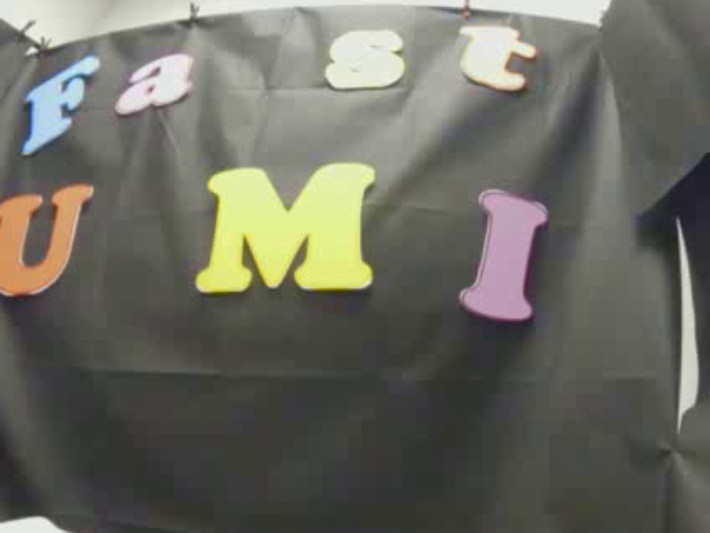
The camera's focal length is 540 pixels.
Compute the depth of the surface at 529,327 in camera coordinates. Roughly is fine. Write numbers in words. one thousand fifty-nine millimetres
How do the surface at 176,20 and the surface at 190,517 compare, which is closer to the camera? the surface at 190,517
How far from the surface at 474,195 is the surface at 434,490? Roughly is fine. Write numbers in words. seven hundred twenty-five millimetres
